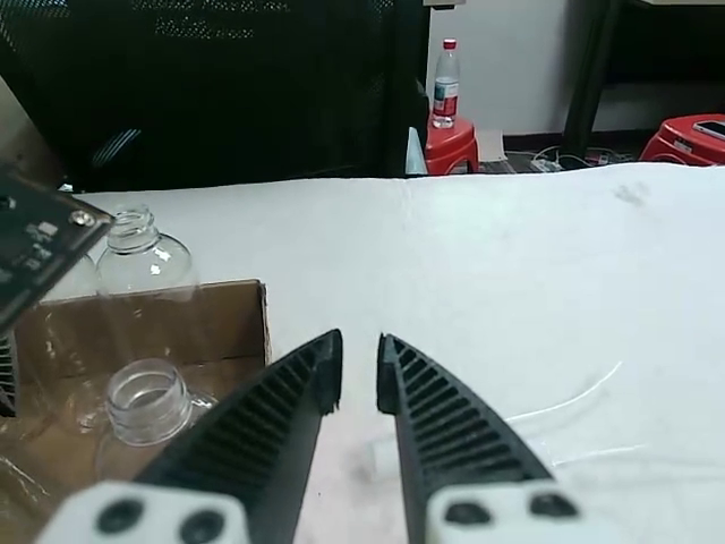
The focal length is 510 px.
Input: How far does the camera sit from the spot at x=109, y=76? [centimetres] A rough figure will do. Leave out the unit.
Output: 51
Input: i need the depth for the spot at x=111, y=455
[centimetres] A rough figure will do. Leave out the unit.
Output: 24
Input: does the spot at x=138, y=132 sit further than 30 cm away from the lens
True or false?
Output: True.
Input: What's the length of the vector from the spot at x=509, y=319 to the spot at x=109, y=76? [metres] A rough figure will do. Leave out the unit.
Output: 0.45
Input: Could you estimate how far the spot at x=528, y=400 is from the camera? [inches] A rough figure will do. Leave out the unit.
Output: 11
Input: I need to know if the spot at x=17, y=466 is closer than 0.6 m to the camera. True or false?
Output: True.
